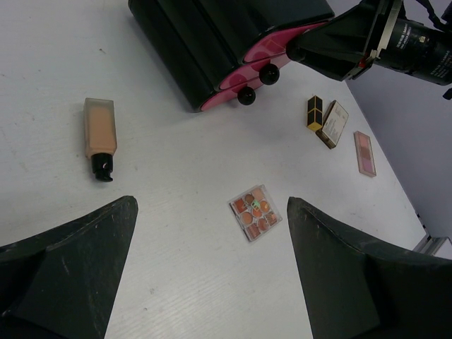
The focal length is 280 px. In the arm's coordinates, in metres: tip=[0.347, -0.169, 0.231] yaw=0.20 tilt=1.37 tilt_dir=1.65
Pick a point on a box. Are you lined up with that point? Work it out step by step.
Box: at (226, 42)
Going straight down, the gripper lands at: (123, 257)
Offset right in the picture ≈ 0.050 m
Offset up in the picture ≈ 0.227 m
Picture right, in the arm's axes = (cos(yaw), sin(yaw)) = (cos(0.20), sin(0.20)) = (0.980, 0.199)
Picture up, in the arm's axes = (-sin(yaw), cos(yaw)) = (-0.199, 0.980)
Move = offset right * picture right + offset up * picture up = 0.050 * (0.980, 0.199) + 0.227 * (-0.199, 0.980) = (0.004, 0.232) m
Target = tip + move = (0.347, -0.169) + (0.004, 0.232) = (0.351, 0.063) m
Distance to move = sqrt(0.004^2 + 0.232^2) = 0.232 m
Lined up (within 0.02 m)? 0.232 >= 0.02, so no
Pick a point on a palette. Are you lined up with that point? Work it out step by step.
Palette: at (254, 212)
Going straight down, the gripper lands at: (123, 257)
Offset right in the picture ≈ 0.183 m
Offset up in the picture ≈ 0.080 m
Picture right, in the arm's axes = (cos(yaw), sin(yaw)) = (cos(0.20), sin(0.20)) = (0.980, 0.199)
Picture up, in the arm's axes = (-sin(yaw), cos(yaw)) = (-0.199, 0.980)
Move = offset right * picture right + offset up * picture up = 0.183 * (0.980, 0.199) + 0.080 * (-0.199, 0.980) = (0.163, 0.115) m
Target = tip + move = (0.347, -0.169) + (0.163, 0.115) = (0.510, -0.054) m
Distance to move = sqrt(0.163^2 + 0.115^2) = 0.199 m
Lined up (within 0.02 m)? 0.199 >= 0.02, so no
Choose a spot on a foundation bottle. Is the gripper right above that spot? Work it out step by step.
Foundation bottle: at (99, 135)
Going straight down, the gripper lands at: (123, 257)
Offset right in the picture ≈ -0.054 m
Offset up in the picture ≈ 0.126 m
Picture right, in the arm's axes = (cos(yaw), sin(yaw)) = (cos(0.20), sin(0.20)) = (0.980, 0.199)
Picture up, in the arm's axes = (-sin(yaw), cos(yaw)) = (-0.199, 0.980)
Move = offset right * picture right + offset up * picture up = -0.054 * (0.980, 0.199) + 0.126 * (-0.199, 0.980) = (-0.078, 0.113) m
Target = tip + move = (0.347, -0.169) + (-0.078, 0.113) = (0.269, -0.056) m
Distance to move = sqrt((-0.078)^2 + 0.113^2) = 0.137 m
Lined up (within 0.02 m)? 0.137 >= 0.02, so no
